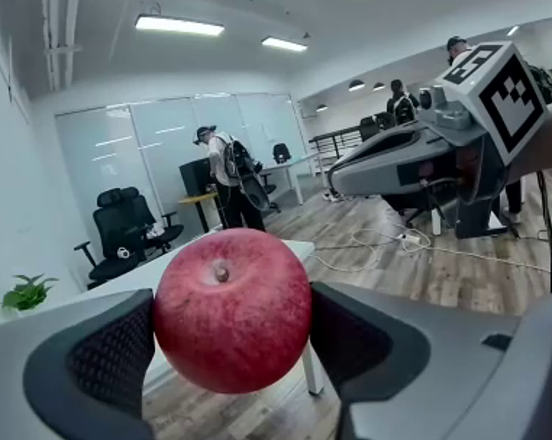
what is distance between the spot at (323,119) and the spot at (138,261)
Give it in centimetres. Reply in plain English.
Answer:
Approximately 596 cm.
I'd like to know the distance between the spot at (45,129) and the spot at (186,12). Give it in centimetres. Reply in plain English.
Answer:
Close to 261 cm.
what depth is the spot at (323,119) at
Give it in centimetres. Reply in plain English.
Answer:
The spot at (323,119) sits about 599 cm away.
Can you estimate how far the spot at (223,206) is from the spot at (412,49)? Give it in centimetres. Reply in plain English.
Answer:
About 479 cm, straight-line.
For this image, is the spot at (186,12) less than 90 cm away from the camera?
Answer:
No.
Quick one: the spot at (341,112) nearer the lens than the spot at (45,129)?
Answer:
No.
The spot at (412,49) is how far from the camera? Give it in centimetres. Reply in plain English.
Answer:
Maybe 341 cm.
What's the range from the camera to the spot at (223,206)? Give it in centimetres. Reply in plain English.
Answer:
Around 251 cm.
